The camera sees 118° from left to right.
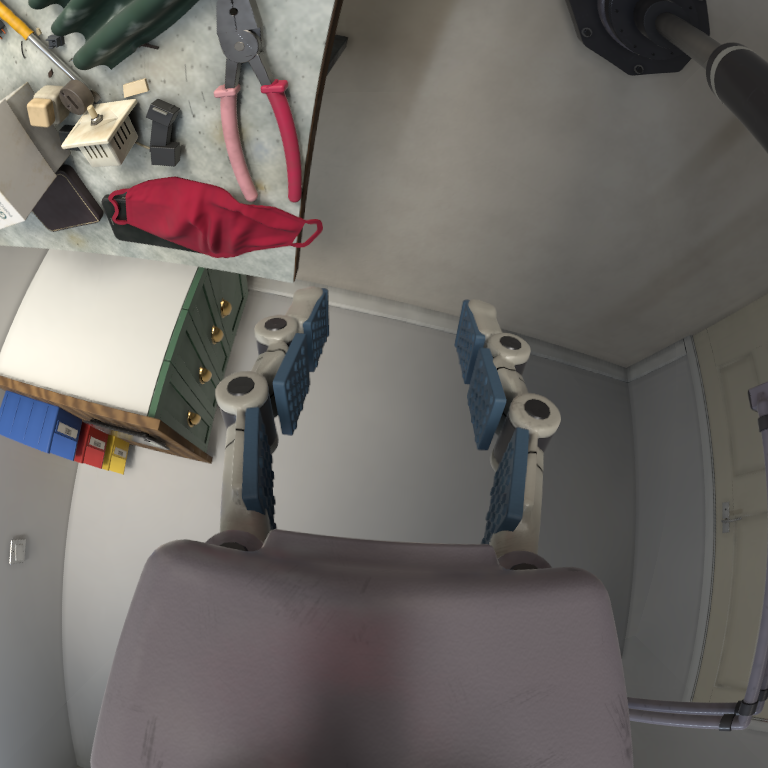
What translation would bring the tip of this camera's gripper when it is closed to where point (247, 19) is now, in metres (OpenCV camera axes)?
(-0.087, -0.205, -0.001)

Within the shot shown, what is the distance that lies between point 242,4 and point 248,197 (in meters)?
0.179

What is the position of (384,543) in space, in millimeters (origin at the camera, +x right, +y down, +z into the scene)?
(0, 26, 56)

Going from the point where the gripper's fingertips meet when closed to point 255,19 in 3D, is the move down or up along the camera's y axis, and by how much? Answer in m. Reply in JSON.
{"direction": "up", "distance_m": 0.205}

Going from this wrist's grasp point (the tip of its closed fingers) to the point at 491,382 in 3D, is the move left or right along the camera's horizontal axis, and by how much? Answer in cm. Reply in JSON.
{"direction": "right", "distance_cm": 2.8}

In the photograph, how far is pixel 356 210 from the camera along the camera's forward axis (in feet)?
4.027

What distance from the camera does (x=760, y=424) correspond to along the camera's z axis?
0.264 metres

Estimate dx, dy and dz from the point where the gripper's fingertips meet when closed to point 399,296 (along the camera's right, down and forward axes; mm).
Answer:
(70, -395, 1580)

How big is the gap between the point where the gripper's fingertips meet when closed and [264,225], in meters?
0.275

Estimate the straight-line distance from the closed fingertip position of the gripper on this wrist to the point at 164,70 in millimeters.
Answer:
273

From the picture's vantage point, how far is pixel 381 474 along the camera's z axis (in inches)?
58.46

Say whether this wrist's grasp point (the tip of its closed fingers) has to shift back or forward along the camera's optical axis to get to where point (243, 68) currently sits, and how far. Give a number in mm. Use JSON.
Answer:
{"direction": "forward", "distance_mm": 42}

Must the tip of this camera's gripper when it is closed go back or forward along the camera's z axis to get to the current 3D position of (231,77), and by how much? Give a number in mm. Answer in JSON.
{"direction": "forward", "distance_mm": 40}

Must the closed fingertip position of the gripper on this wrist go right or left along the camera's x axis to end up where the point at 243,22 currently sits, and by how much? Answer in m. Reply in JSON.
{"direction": "left", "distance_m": 0.090}

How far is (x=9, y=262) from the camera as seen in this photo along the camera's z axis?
60.8 cm

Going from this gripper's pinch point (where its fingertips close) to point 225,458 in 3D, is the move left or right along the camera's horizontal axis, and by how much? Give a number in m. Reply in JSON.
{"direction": "left", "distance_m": 0.043}

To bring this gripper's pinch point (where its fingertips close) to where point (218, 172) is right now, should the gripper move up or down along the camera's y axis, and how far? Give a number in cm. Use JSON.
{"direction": "up", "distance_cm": 17.3}

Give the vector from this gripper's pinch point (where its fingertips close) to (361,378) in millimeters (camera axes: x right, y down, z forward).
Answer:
(-100, -6, 1459)
